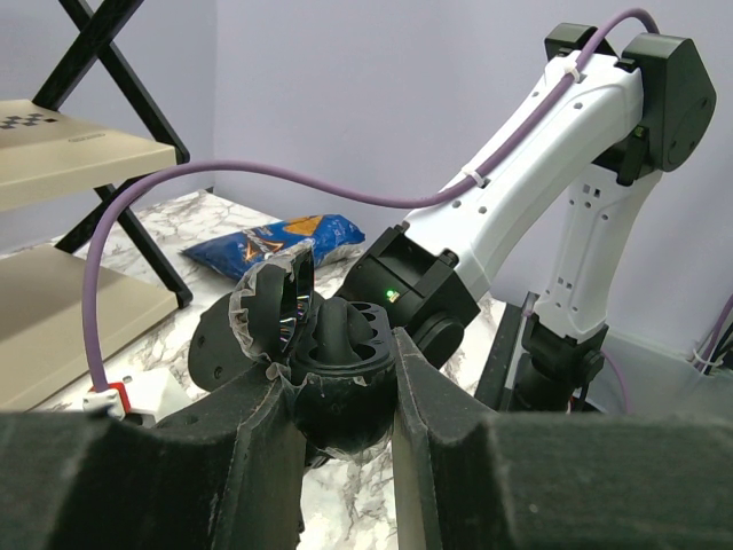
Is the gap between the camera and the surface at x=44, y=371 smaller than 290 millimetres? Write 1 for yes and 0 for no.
0
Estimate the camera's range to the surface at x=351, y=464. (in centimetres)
46.5 centimetres
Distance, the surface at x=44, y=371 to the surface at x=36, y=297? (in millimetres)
147 millimetres
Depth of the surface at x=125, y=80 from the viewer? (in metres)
0.513 metres
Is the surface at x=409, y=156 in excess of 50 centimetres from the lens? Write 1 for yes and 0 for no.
1
